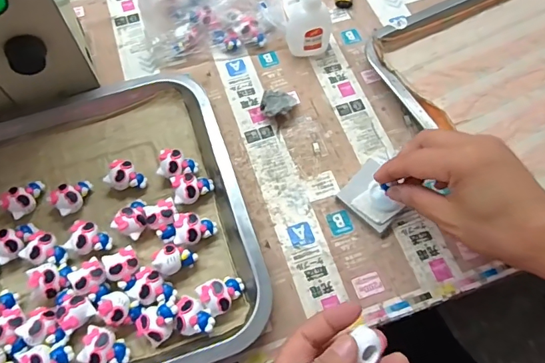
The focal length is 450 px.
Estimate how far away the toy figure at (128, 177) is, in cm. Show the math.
Endpoints: (103, 178), (146, 178)
Real size ≈ 3.9 cm
Size in pixels = 146 − 103 = 43 px
Depth = focal length × real size ÷ size in pixels = 450 × 3.9 ÷ 43 = 40.8 cm
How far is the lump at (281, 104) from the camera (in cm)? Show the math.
Endpoints: (259, 105), (297, 105)
Real size ≈ 3.7 cm
Size in pixels = 297 − 259 = 38 px
Depth = focal length × real size ÷ size in pixels = 450 × 3.7 ÷ 38 = 43.8 cm
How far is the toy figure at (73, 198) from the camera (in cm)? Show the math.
Endpoints: (49, 194), (91, 194)
Real size ≈ 3.6 cm
Size in pixels = 91 − 49 = 42 px
Depth = focal length × real size ÷ size in pixels = 450 × 3.6 ÷ 42 = 38.6 cm
